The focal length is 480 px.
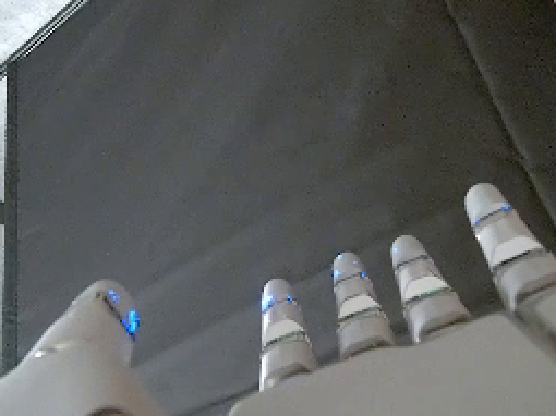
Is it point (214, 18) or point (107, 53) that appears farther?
point (107, 53)

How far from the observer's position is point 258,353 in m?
0.543

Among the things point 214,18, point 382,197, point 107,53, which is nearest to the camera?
point 382,197

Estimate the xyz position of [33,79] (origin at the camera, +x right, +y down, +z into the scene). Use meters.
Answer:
(-0.465, -0.224, 0.951)

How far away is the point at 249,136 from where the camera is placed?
0.644 m

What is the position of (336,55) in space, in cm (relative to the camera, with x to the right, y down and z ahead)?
(7.5, -17.5, 61.6)

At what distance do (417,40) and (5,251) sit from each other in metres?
0.718

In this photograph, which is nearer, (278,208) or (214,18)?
(278,208)

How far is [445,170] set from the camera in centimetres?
50.9

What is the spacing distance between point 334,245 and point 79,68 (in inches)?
23.83

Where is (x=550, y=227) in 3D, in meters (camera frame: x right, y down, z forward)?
(0.261, 0.018, 0.457)

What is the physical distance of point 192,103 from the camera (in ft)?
2.351

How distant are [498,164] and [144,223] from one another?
0.461m

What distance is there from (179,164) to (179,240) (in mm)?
106

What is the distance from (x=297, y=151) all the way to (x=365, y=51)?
0.138 m

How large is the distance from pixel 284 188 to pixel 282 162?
0.109 ft

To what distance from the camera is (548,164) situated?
1.548ft

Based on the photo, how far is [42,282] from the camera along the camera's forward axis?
0.760 m

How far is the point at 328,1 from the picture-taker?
0.649 meters

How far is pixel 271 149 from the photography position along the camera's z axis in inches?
24.45

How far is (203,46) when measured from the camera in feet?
2.431

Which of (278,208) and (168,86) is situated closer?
(278,208)

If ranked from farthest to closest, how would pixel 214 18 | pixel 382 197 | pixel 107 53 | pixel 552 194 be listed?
pixel 107 53, pixel 214 18, pixel 382 197, pixel 552 194
